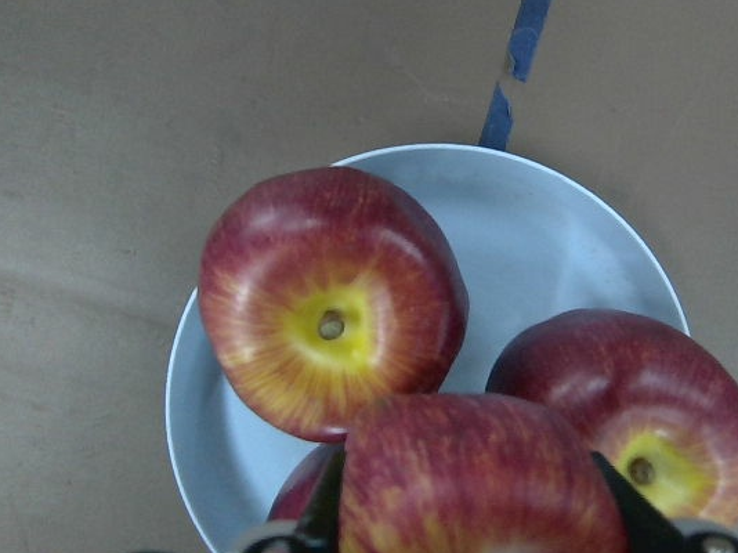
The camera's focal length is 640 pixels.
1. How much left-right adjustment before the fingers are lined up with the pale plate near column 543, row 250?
1.2 in right.
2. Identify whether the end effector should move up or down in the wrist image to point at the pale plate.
Up.
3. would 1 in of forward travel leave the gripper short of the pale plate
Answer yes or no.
Yes.
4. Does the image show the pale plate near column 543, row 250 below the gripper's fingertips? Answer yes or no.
No.
